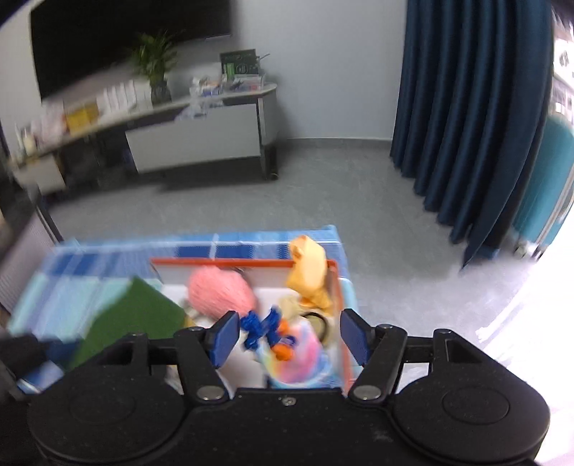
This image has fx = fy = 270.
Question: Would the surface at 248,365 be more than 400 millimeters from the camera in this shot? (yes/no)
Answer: No

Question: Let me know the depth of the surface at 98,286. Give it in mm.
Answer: 333 millimeters

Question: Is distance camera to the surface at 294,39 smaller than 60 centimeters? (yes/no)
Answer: No

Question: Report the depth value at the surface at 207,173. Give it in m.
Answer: 1.348 meters

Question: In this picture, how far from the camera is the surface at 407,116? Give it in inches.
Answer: 44.2 inches

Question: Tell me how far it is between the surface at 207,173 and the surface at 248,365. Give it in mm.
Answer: 1289 millimeters

